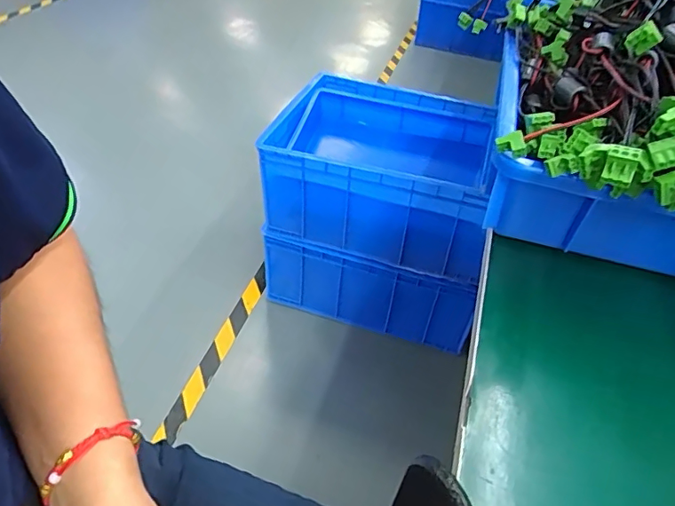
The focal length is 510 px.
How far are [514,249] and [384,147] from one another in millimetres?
811

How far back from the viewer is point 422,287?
1103 millimetres

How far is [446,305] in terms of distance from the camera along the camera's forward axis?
1.115 metres

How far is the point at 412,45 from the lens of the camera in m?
2.702

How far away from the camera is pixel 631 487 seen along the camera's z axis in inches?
17.88

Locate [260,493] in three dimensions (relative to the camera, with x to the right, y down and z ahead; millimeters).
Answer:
(-64, 202, 430)

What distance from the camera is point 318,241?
112.1 cm

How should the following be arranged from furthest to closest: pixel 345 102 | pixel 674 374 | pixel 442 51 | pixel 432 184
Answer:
pixel 442 51 → pixel 345 102 → pixel 432 184 → pixel 674 374

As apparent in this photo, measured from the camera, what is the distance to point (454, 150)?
3.875 ft

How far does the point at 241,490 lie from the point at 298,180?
2.295 feet

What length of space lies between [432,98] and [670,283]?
0.912 metres

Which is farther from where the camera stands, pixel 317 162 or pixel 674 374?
pixel 317 162

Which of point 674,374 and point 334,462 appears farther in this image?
point 334,462

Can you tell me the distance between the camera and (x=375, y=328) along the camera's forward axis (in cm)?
124.3

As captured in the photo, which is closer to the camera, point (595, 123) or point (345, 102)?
point (595, 123)

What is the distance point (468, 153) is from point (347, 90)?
320mm

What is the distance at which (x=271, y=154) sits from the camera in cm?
100.2

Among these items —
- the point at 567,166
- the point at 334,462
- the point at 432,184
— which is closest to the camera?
the point at 567,166

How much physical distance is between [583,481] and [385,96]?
93.5 cm

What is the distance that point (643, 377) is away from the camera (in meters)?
0.430

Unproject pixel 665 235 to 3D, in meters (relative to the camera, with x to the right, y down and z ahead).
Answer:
(0.233, -0.012, 0.360)

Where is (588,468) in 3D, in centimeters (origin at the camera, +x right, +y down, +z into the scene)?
(23.4, 20.1, 47.3)

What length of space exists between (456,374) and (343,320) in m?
0.299
